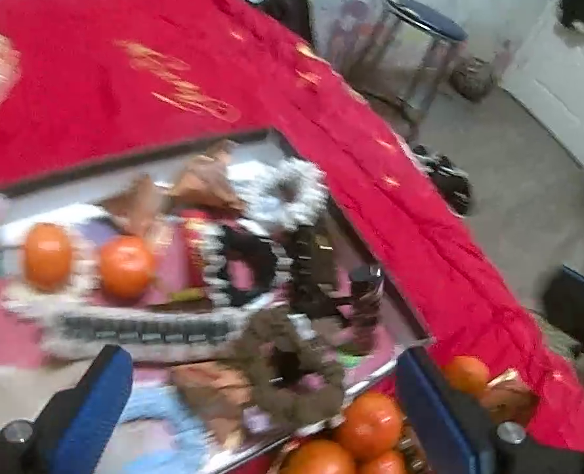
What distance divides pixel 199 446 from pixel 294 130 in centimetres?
31.2

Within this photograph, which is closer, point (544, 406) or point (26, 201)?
point (26, 201)

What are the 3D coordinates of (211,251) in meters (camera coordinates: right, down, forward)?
(-0.046, 0.008, 0.228)

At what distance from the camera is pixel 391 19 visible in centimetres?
143.2

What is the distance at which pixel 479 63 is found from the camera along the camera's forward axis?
1843 millimetres

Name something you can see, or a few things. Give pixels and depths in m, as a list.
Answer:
- brown scrunchie (295, 370): 0.228 m

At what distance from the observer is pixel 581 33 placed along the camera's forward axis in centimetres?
180.8

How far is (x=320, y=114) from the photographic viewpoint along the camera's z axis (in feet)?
1.430

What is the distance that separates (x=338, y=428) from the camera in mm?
208

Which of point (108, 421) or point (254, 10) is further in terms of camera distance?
point (254, 10)

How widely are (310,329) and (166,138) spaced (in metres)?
0.215

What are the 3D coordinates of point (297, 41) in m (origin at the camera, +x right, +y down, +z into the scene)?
(0.012, -0.285, 0.542)

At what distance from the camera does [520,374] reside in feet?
1.026

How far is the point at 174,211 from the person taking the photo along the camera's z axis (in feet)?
0.935

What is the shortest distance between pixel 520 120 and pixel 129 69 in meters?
2.435

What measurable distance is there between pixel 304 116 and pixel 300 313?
26.0cm

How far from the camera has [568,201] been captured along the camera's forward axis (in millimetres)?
1706
